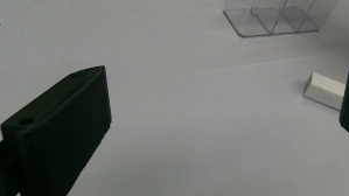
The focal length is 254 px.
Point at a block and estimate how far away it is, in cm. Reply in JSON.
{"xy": [322, 90], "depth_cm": 24.4}
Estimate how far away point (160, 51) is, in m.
0.260
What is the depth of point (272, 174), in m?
0.192
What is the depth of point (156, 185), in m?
0.171
